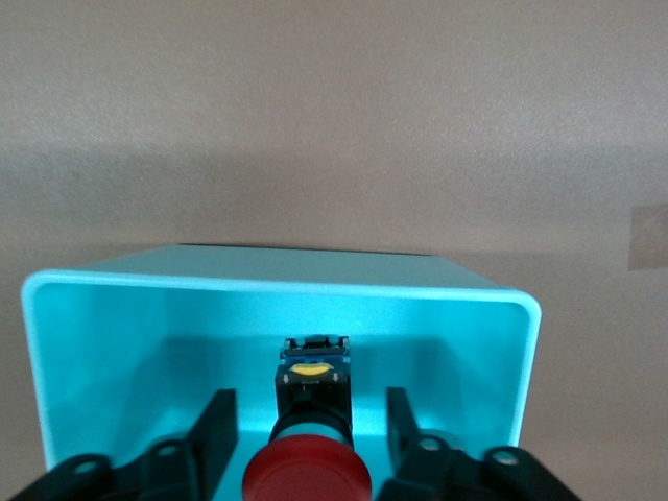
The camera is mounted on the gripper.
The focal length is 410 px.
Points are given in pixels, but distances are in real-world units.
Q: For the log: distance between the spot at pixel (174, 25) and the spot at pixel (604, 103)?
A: 17.9 cm
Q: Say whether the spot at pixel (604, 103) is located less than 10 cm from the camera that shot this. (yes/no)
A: No
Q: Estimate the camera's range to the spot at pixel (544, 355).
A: 19.3 cm
